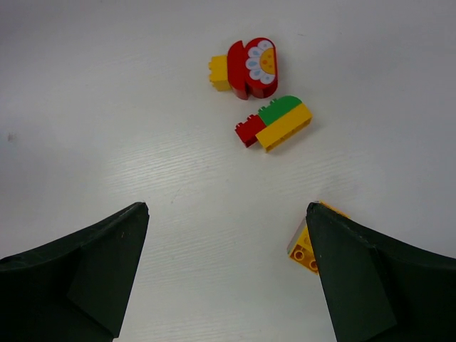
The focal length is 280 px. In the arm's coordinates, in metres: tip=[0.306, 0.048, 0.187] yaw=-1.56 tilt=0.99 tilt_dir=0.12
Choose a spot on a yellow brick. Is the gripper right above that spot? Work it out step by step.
Yellow brick: pixel (306, 249)
Where the gripper would land: (257, 206)
Gap right in the picture ≈ 0.051 m
Gap up in the picture ≈ -0.041 m
Picture right, in the arm's axes = (cos(yaw), sin(yaw)) = (cos(-1.56), sin(-1.56)) = (0.011, -1.000)
Picture up, in the arm's axes = (-sin(yaw), cos(yaw)) = (1.000, 0.011)
Move = gap right * picture right + gap up * picture up = 0.051 * (0.011, -1.000) + (-0.041) * (1.000, 0.011) = (-0.040, -0.051) m
New position = tip + move = (0.306, 0.048) + (-0.040, -0.051) = (0.266, -0.003) m
Length of the move = sqrt((-0.040)^2 + (-0.051)^2) = 0.065 m
Lined up (within 0.02 m)? 0.065 >= 0.02, so no
